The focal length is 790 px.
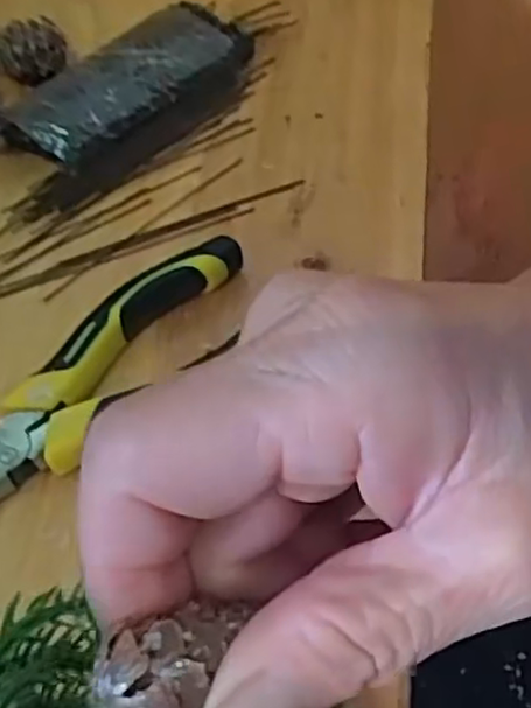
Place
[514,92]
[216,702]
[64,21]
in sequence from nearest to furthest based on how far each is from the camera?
[216,702] < [64,21] < [514,92]

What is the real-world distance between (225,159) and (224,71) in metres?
0.049

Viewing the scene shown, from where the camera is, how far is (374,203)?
0.319 meters

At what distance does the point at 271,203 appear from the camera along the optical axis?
322 millimetres

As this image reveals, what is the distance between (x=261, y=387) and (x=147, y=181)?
0.743ft

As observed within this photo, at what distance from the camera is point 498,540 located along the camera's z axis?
12.0 cm

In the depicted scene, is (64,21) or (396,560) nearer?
(396,560)

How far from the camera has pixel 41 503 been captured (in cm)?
24.8

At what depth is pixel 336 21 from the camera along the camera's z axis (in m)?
0.382

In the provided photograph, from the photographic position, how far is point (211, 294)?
0.295 metres

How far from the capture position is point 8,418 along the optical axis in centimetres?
25.5

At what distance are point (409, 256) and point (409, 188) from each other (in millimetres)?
32

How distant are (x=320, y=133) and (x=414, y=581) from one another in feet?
0.838

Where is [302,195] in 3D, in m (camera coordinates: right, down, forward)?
(0.016, -0.062, 0.324)

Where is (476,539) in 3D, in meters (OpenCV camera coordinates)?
(0.034, 0.030, 0.121)

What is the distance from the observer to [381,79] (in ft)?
1.193

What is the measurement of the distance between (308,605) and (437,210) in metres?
0.522

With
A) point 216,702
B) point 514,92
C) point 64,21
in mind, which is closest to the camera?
point 216,702

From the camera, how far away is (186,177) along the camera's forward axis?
0.330 metres

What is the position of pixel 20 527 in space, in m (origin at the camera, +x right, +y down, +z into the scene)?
(-0.072, 0.053, 0.245)

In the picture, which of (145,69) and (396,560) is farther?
(145,69)

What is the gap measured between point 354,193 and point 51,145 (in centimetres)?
11.8
